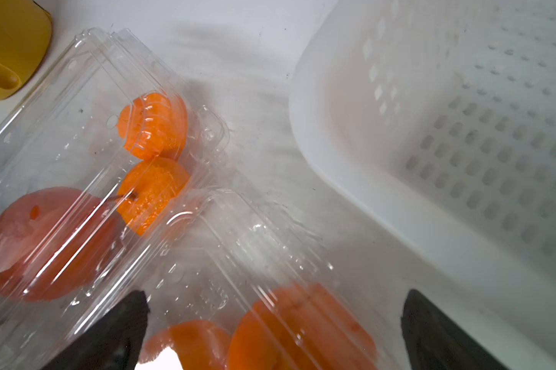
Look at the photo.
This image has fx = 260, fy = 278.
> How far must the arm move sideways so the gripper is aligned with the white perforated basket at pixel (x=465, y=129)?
right: 12.7 cm
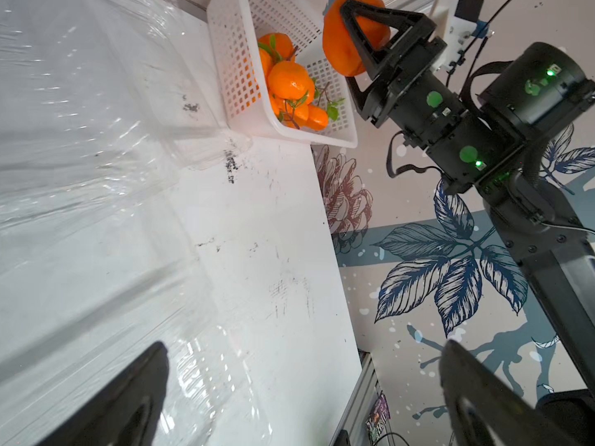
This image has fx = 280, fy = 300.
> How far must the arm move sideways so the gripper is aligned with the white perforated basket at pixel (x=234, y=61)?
left: 9.7 cm
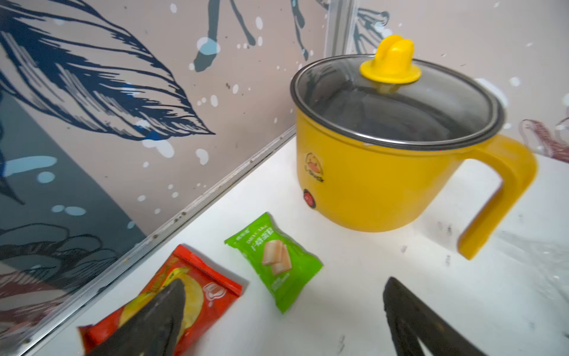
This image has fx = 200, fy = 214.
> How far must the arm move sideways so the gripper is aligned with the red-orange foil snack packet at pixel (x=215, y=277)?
left: 6.3 cm
